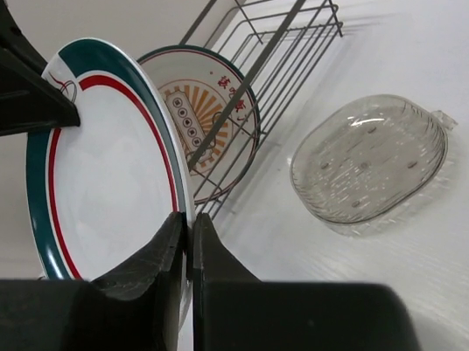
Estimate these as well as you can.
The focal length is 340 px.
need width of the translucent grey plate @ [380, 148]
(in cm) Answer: about 14.7 centimetres
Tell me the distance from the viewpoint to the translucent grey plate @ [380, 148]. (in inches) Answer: about 13.9 inches
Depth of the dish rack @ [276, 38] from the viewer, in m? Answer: about 0.398 metres
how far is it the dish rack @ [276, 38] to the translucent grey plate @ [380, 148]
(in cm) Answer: about 17.0 centimetres
